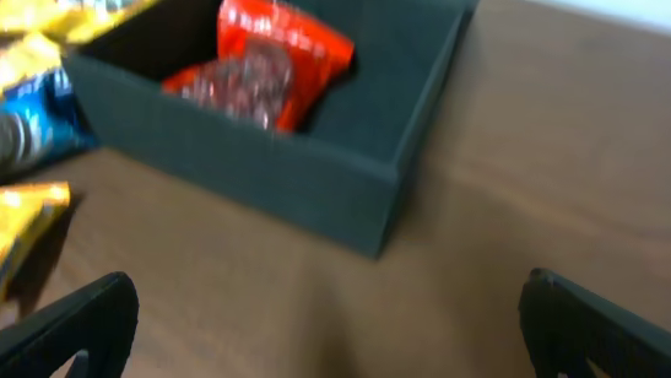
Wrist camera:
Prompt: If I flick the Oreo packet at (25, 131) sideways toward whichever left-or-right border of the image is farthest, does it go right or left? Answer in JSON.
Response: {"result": "right"}

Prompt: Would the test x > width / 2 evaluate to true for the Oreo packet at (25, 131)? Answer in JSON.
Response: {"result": "no"}

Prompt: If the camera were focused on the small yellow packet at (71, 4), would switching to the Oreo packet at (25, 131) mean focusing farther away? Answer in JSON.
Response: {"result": "no"}

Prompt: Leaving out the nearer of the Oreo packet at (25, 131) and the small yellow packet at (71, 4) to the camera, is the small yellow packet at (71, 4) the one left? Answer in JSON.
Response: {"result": "yes"}

